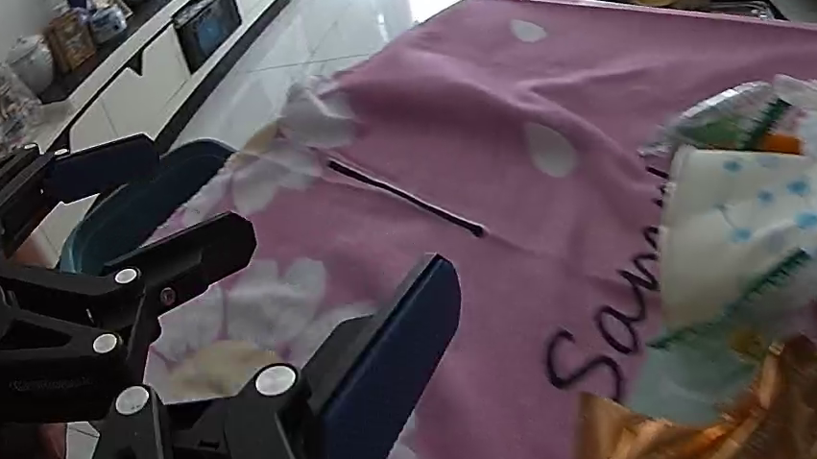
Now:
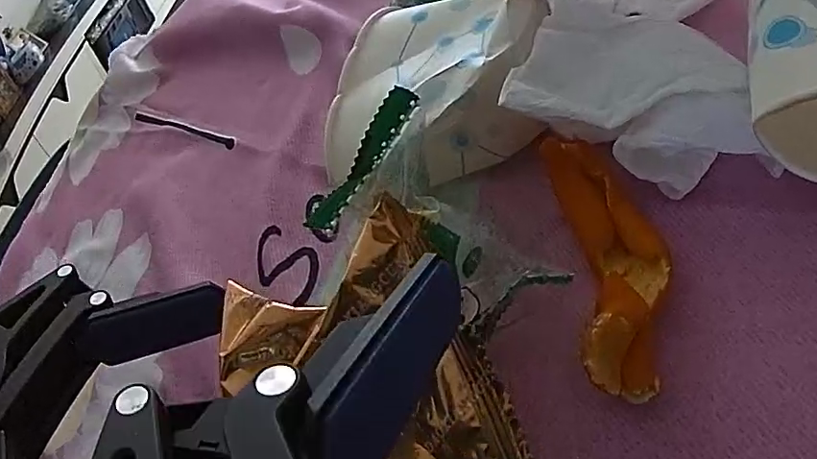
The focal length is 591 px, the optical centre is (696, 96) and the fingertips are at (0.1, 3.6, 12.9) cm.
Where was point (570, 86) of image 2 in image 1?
out of view
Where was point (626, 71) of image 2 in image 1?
out of view
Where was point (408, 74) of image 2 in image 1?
[739, 220]
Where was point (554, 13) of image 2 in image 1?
out of view
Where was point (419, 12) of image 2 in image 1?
[729, 160]
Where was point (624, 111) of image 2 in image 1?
out of view
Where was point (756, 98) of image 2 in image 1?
out of view
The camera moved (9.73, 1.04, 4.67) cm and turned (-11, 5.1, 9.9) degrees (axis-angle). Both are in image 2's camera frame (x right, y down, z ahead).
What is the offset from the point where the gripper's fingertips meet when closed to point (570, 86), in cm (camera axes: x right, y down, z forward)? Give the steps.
Same point in image 1: out of view, so can't triangulate
Depth ≈ 16.5 cm
Right of the camera = (x − centre x) × depth ÷ focal length = (570 − 696) × 16.5 ÷ 591 = -3.5 cm
Down from the camera = (y − centre y) × depth ÷ focal length = (86 − 96) × 16.5 ÷ 591 = -0.3 cm
Offset = (right, down, depth) − fingertips = (-3.5, -0.3, 16.5) − (0.1, 3.6, 12.9) = (-3.6, -3.9, 3.6) cm
Between the fingers? no
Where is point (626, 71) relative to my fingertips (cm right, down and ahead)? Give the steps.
Same point in image 1: out of view, so can't triangulate
Depth ≈ 17.4 cm
Right of the camera = (x − centre x) × depth ÷ focal length = (626 − 696) × 17.4 ÷ 591 = -2.1 cm
Down from the camera = (y − centre y) × depth ÷ focal length = (71 − 96) × 17.4 ÷ 591 = -0.7 cm
Offset = (right, down, depth) − fingertips = (-2.1, -0.7, 17.4) − (0.1, 3.6, 12.9) = (-2.2, -4.3, 4.5) cm
Between the fingers? no
